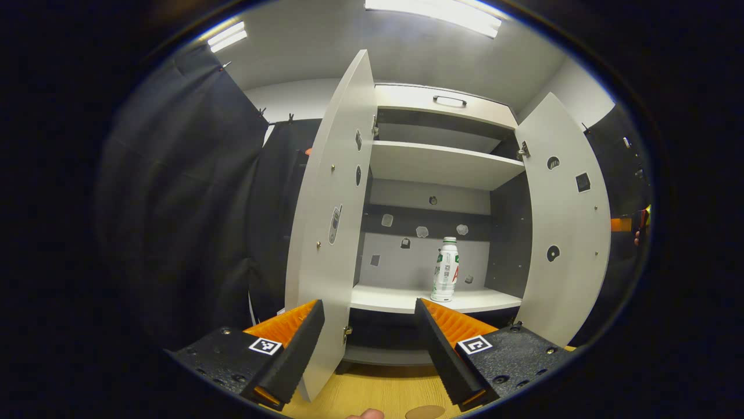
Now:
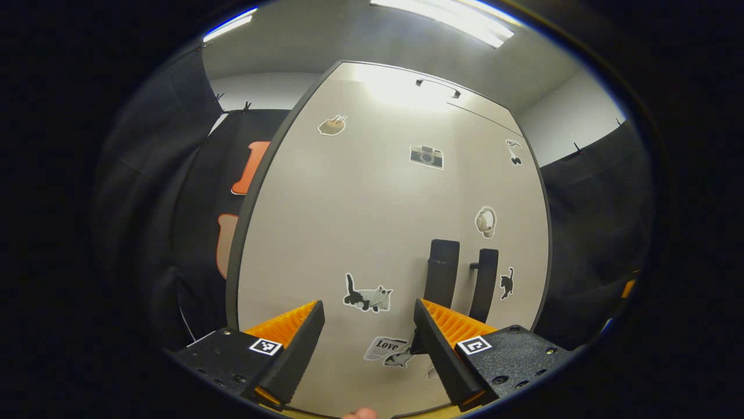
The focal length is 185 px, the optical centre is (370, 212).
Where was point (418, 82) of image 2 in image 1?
[435, 99]
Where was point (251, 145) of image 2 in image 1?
[307, 152]
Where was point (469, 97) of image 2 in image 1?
[474, 103]
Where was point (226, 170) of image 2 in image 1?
[287, 177]
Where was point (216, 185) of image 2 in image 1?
[280, 188]
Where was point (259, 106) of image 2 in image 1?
[299, 116]
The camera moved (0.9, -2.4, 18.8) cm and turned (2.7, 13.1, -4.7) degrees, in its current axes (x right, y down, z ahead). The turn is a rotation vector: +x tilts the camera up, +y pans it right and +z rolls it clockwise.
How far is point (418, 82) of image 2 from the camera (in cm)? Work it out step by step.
In image 1: (435, 99)
Lens distortion: too large to triangulate
Depth by eye ≈ 31.0 cm
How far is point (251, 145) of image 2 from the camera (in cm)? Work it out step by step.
In image 1: (307, 152)
Lens distortion: too large to triangulate
Depth by eye ≈ 66.3 cm
